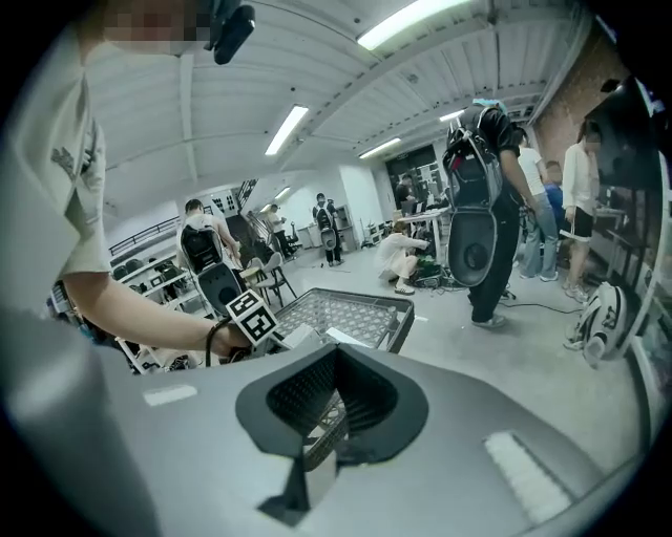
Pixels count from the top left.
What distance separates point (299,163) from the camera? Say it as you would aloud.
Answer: thirteen feet
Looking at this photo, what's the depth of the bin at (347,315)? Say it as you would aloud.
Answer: two feet
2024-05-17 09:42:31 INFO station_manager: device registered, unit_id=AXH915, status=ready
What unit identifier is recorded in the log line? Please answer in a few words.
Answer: AXH915
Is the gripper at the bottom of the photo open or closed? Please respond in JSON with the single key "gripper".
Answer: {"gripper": "open"}
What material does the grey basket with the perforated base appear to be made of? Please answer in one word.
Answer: Plastic
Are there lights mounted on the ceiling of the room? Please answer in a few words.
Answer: Yes, there are.
